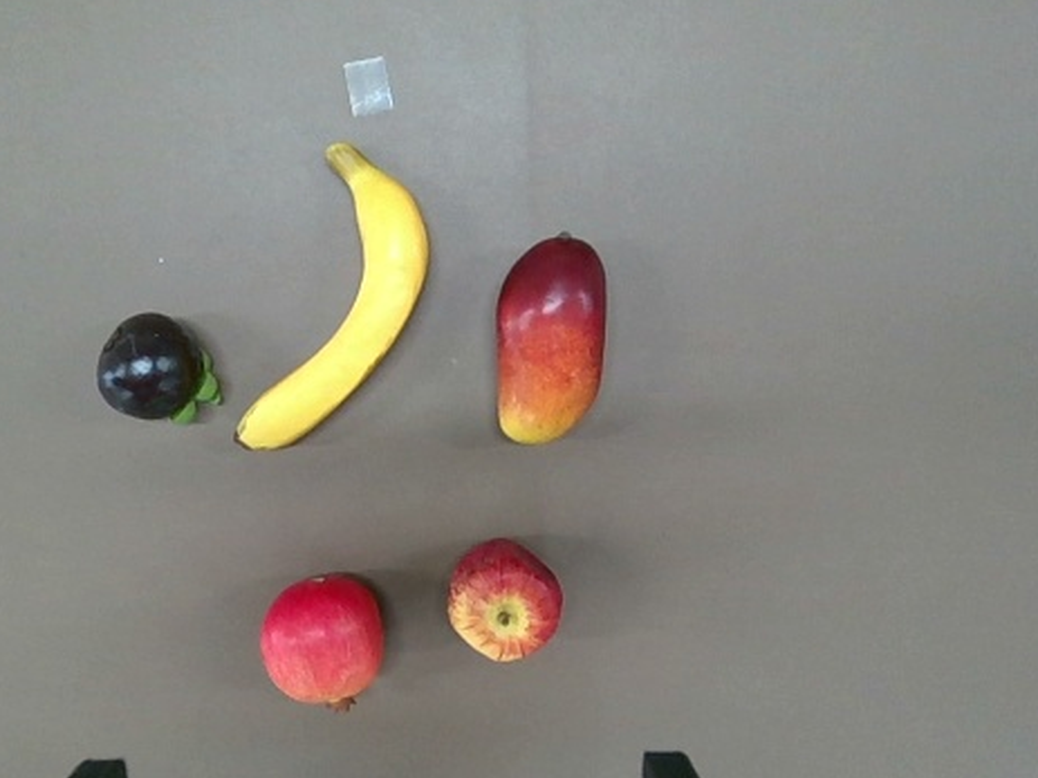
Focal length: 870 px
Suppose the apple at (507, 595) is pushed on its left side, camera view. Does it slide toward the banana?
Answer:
no
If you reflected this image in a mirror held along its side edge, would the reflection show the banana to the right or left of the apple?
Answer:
right
